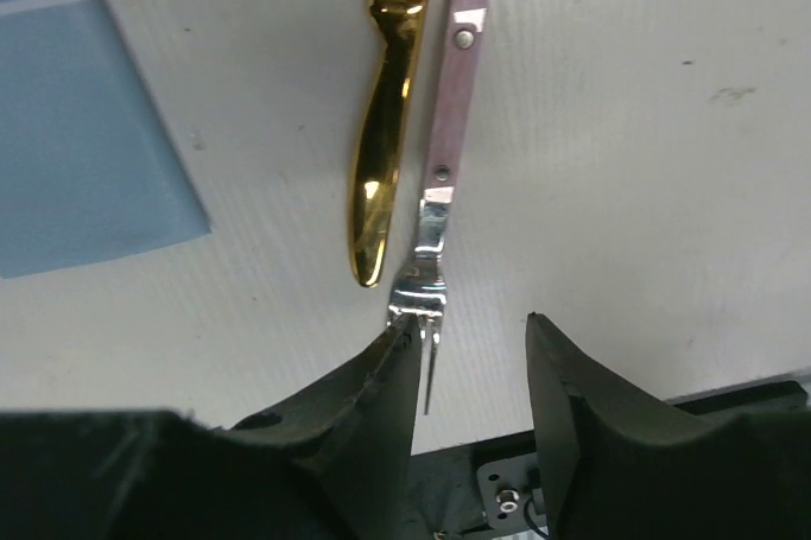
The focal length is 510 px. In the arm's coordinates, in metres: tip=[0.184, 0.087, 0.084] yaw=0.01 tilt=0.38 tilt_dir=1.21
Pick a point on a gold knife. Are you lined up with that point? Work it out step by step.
Gold knife: pixel (375, 192)
Spot straight below the gripper: (451, 220)
Error right in the image ≈ -0.029 m
Error up in the image ≈ 0.014 m
Image right, in the arm's axes = (cos(yaw), sin(yaw)) = (cos(0.01), sin(0.01)) = (1.000, 0.010)
Image up, in the arm's axes = (-sin(yaw), cos(yaw)) = (-0.010, 1.000)
Move = error right × image right + error up × image up = -0.029 × (1.000, 0.010) + 0.014 × (-0.010, 1.000) = (-0.029, 0.014) m
New position = tip + move = (0.184, 0.087) + (-0.029, 0.014) = (0.155, 0.101) m
Distance to move = √((-0.029)² + 0.014²) = 0.032 m
Lined up (within 0.02 m)? 0.032 ≥ 0.02, so no
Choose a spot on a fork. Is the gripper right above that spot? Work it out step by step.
Fork: pixel (420, 287)
Spot straight below the gripper: (451, 220)
Error right in the image ≈ -0.014 m
Error up in the image ≈ -0.031 m
Image right, in the arm's axes = (cos(yaw), sin(yaw)) = (cos(0.01), sin(0.01)) = (1.000, 0.010)
Image up, in the arm's axes = (-sin(yaw), cos(yaw)) = (-0.010, 1.000)
Move = error right × image right + error up × image up = -0.014 × (1.000, 0.010) + (-0.031) × (-0.010, 1.000) = (-0.014, -0.031) m
New position = tip + move = (0.184, 0.087) + (-0.014, -0.031) = (0.170, 0.056) m
Distance to move = √((-0.014)² + (-0.031)²) = 0.034 m
Lined up (within 0.02 m)? 0.034 ≥ 0.02, so no
